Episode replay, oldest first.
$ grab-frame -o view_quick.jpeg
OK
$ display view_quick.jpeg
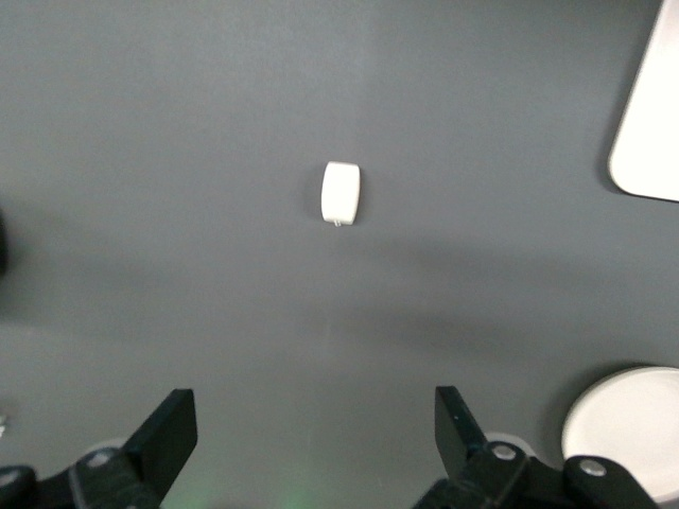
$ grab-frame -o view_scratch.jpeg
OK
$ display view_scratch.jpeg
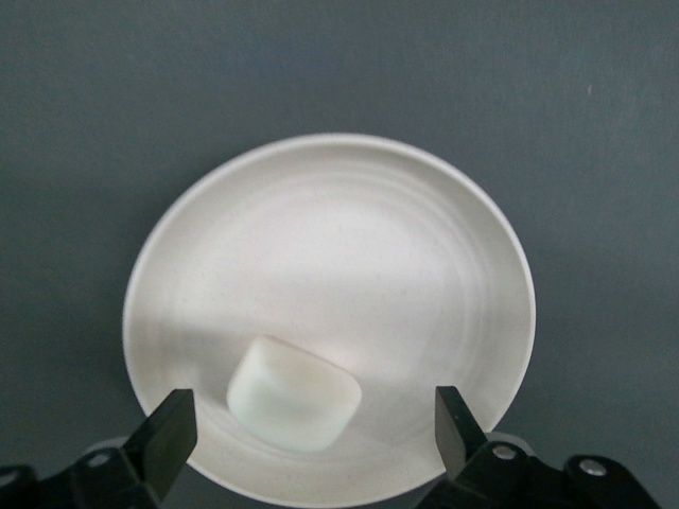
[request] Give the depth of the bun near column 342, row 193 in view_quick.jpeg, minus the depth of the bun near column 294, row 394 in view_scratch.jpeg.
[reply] 8 inches
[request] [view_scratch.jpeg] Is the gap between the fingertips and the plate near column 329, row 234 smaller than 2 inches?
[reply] No
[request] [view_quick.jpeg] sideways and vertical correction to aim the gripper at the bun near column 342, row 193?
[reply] 0 inches to the right, 4 inches up
